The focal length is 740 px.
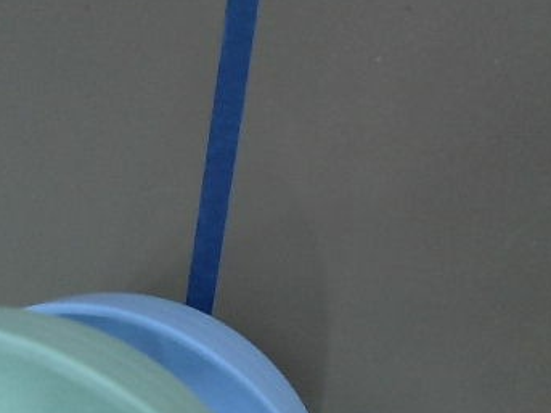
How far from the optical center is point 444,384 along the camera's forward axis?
0.234 m

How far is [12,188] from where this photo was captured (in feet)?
0.849

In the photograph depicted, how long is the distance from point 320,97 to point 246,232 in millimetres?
49

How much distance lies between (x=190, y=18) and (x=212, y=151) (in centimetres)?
4.2

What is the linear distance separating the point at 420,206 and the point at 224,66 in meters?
0.073

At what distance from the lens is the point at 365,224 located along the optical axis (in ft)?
0.751

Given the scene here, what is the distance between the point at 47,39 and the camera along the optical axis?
0.796 ft

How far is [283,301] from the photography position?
242mm

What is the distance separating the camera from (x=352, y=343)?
239mm

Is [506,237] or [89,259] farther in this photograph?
[89,259]

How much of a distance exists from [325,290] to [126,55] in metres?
0.099

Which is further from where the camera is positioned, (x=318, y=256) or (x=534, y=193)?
(x=318, y=256)

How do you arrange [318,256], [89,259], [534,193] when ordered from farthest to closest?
[89,259], [318,256], [534,193]

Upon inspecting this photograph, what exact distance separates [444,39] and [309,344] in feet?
0.339

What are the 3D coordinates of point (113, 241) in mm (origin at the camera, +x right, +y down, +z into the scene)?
(-56, 12, 253)

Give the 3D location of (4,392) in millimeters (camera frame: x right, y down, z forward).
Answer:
(-68, 47, 181)

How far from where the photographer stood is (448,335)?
0.230 metres

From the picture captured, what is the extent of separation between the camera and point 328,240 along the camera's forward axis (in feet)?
0.765

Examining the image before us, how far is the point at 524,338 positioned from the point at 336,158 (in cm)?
7.7

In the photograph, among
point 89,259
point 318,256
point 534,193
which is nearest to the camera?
point 534,193

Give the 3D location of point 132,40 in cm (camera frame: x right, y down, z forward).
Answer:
(-4.6, -5.3, 23.5)

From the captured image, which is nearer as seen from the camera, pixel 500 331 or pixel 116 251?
pixel 500 331

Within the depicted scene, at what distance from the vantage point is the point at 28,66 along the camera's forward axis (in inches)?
9.72
